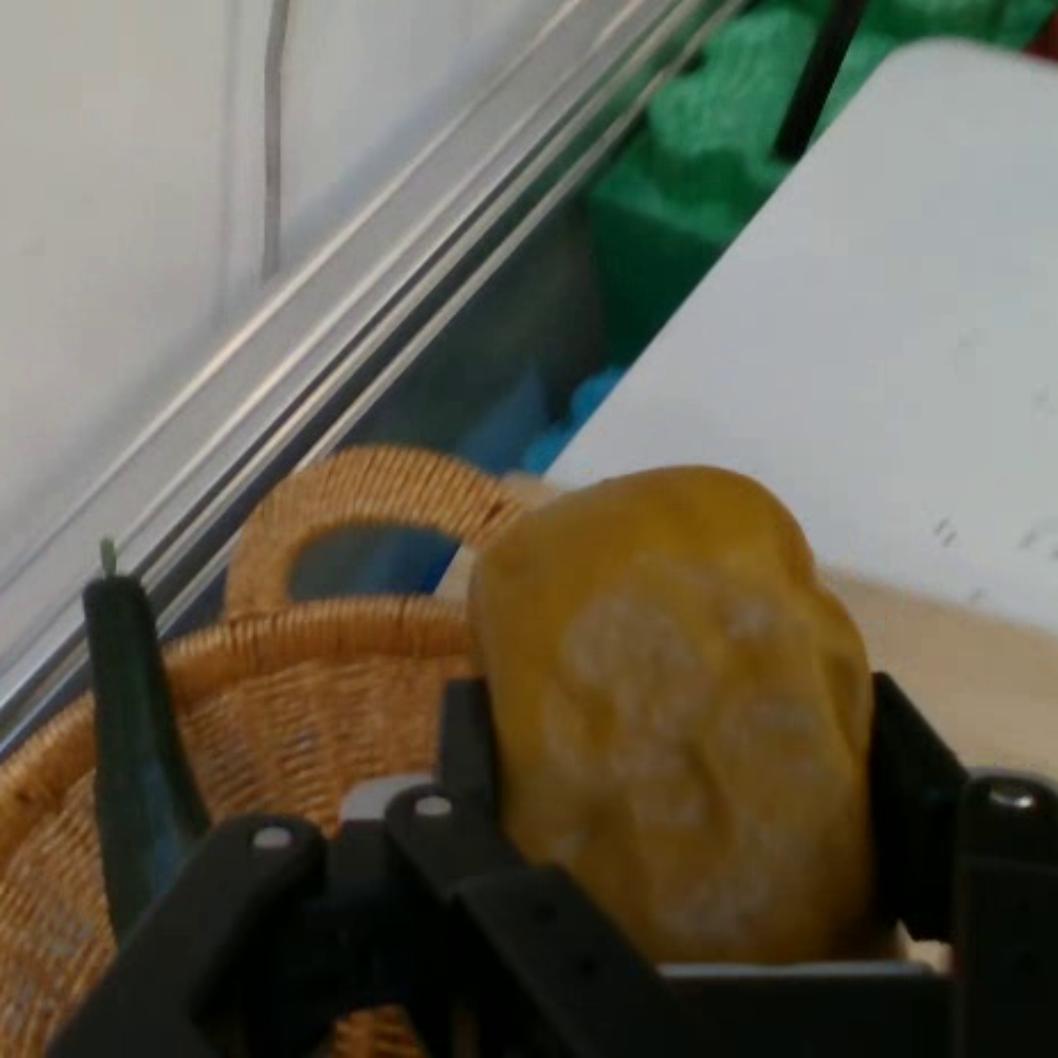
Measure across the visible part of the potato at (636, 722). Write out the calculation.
Actual size ≈ 4.4 cm
Edges: (496, 734), (871, 703)
Size in pixels = √((871 - 496)² + (734 - 703)²) = 376 px
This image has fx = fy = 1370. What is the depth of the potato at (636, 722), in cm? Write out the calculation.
Depth = focal length × actual size / size in pixels = 1370 × 4.4 / 376 = 16.0 cm
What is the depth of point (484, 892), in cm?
11.3
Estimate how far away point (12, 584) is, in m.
0.57
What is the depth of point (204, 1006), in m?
0.11
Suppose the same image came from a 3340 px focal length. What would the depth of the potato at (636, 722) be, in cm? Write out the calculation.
Depth = focal length × actual size / size in pixels = 3340 × 4.4 / 376 = 39.1 cm
